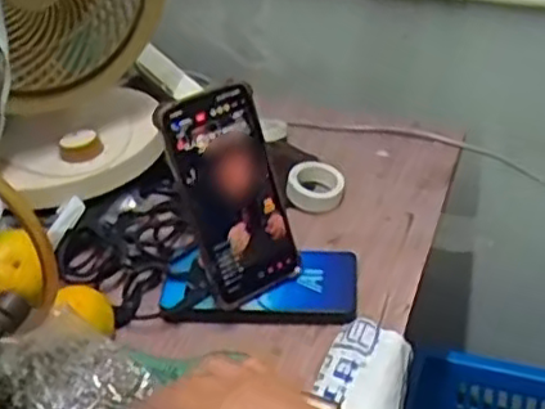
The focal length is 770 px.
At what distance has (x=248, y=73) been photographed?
3.886ft

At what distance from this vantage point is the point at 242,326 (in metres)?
0.620

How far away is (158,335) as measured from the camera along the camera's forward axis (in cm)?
63.0

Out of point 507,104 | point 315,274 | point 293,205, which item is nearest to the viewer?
point 315,274

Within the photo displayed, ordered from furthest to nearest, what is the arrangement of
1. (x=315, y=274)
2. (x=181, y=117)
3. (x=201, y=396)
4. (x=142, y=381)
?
(x=315, y=274), (x=181, y=117), (x=142, y=381), (x=201, y=396)

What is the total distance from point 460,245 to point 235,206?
603 mm

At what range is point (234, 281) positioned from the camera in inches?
24.21

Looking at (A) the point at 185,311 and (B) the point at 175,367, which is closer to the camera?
(B) the point at 175,367

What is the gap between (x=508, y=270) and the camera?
3.819 ft

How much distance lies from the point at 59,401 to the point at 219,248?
175 millimetres

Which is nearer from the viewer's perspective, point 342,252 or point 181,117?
point 181,117

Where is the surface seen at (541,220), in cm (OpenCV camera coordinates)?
(37.4, 2.3, 105.1)

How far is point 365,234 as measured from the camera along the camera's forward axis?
714 mm

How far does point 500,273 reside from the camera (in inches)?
46.11

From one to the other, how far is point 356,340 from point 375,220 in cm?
15.9

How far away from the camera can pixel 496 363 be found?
101.2cm

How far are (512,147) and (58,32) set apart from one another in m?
0.687

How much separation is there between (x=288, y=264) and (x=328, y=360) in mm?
89

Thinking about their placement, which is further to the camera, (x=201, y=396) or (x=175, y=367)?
(x=175, y=367)

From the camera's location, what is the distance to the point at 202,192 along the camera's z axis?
587 millimetres

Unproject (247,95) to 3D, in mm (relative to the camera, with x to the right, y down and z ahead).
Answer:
(-19, -84, 595)

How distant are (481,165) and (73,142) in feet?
1.658

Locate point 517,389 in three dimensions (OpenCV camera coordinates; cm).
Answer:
(32.5, 24.5, 100.8)
